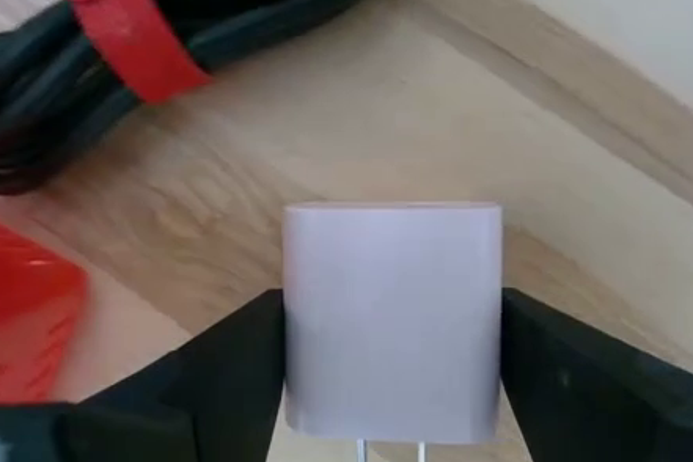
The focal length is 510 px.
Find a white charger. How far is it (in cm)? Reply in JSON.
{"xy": [392, 264], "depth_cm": 9.7}
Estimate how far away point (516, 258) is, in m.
0.119
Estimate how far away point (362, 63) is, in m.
0.120
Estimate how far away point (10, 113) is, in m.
0.107
